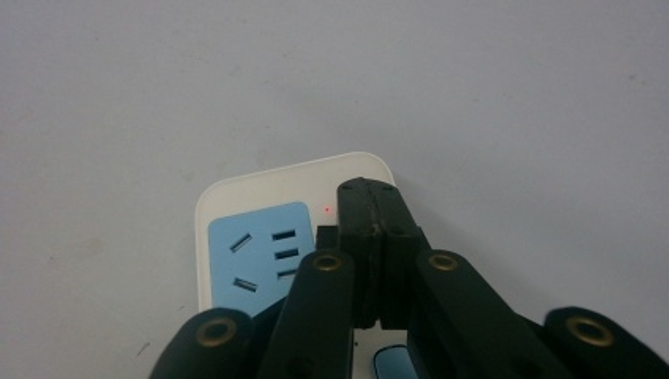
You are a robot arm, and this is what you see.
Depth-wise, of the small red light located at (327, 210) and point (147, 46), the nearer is the small red light located at (327, 210).
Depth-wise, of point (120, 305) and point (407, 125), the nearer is point (120, 305).
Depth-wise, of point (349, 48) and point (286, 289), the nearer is point (286, 289).
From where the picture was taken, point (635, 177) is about 14.6 cm away.
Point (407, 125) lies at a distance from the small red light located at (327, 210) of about 7.0 cm.
